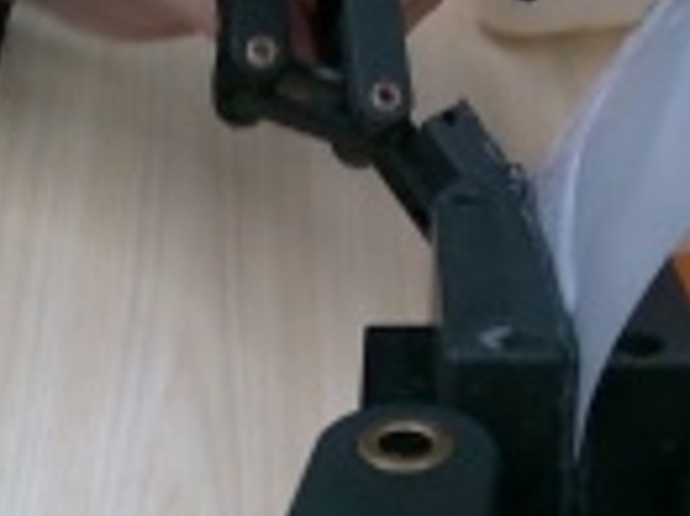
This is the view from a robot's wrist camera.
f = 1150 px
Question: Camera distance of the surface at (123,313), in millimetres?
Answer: Maybe 328 mm.

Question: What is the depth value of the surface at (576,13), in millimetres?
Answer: The surface at (576,13) sits about 357 mm away.

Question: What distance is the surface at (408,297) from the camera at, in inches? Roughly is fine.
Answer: That's 13 in.

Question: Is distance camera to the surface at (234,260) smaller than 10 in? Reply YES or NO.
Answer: NO

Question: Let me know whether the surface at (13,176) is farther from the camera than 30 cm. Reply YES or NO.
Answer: YES

